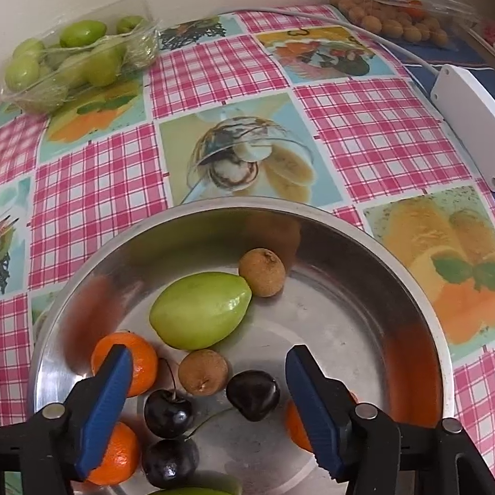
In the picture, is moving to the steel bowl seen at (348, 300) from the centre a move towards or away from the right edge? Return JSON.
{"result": "towards"}
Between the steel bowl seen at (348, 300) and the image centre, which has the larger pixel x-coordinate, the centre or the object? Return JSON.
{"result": "the object"}
